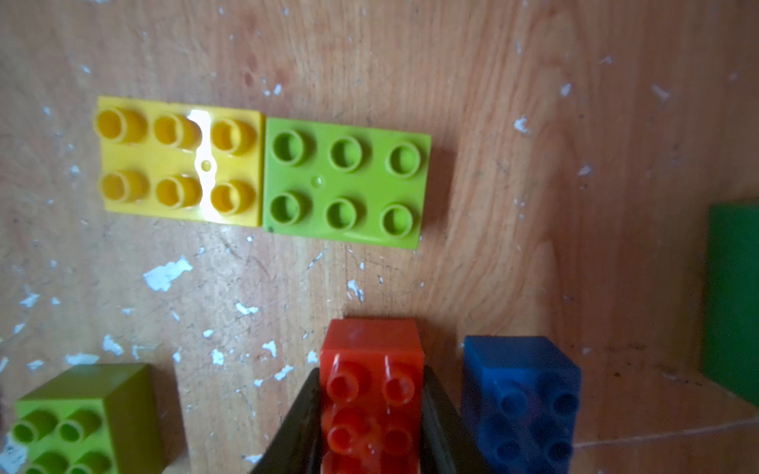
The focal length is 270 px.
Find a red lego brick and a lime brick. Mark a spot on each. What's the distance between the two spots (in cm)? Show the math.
Red lego brick: at (372, 356), depth ≈ 7.7 cm
Lime brick: at (344, 176), depth ≈ 7.9 cm
Offset in the image plane ≈ 5.0 cm
Depth offset = 7.9 − 7.7 = 0.2 cm
Distance = √(offset in the image plane² + depth offset²) = √(5.0² + 0.2²) = 5.0 cm
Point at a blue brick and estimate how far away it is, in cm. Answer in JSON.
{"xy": [520, 390], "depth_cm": 8.3}
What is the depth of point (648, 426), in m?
0.109
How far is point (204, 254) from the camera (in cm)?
10.2
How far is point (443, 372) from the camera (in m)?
0.107
